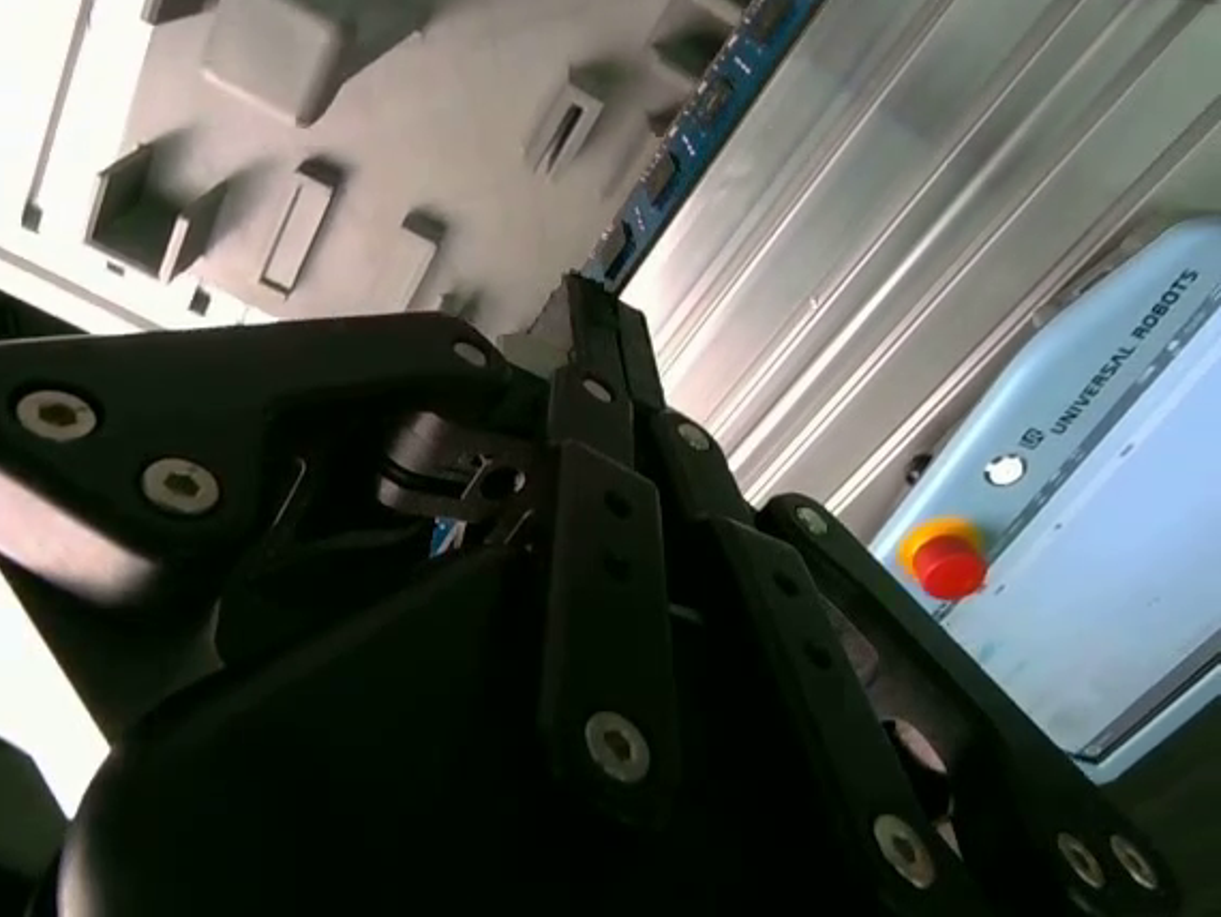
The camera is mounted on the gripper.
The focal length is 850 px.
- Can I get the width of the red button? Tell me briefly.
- 27 mm or so.
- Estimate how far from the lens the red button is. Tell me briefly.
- Maybe 370 mm.
